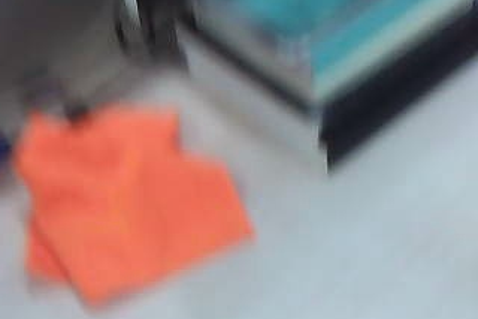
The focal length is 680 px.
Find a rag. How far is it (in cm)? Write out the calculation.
Location: (124, 199)
Endpoints: (29, 215), (235, 187)
Size in the image = √((235 − 29)² + (215 − 187)²) = 208 px
True size ≈ 18.4 cm
Distance from the camera = focal length × true size ÷ size in the image = 680 × 18.4 ÷ 208 = 60.2 cm
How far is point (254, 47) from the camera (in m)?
0.649
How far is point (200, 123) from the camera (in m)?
0.704
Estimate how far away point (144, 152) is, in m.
0.621
